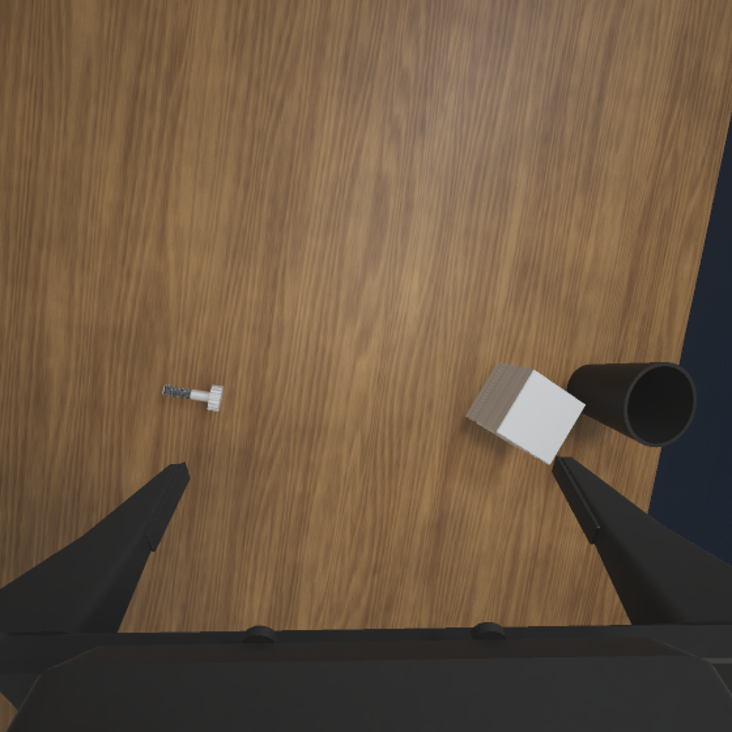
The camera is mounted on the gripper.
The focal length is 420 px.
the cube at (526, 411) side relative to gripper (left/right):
Right
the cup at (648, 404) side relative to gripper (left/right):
Right
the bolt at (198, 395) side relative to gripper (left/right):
Left
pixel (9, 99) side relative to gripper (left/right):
Left
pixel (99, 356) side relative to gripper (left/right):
Left
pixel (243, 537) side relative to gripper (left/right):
Left
